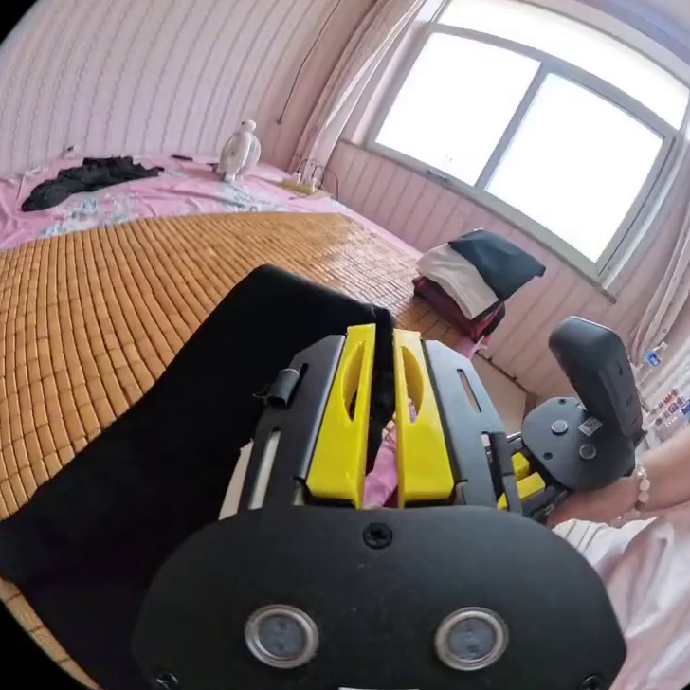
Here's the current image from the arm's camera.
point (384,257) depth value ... 1140 mm
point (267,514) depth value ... 54 mm
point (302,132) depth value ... 2058 mm
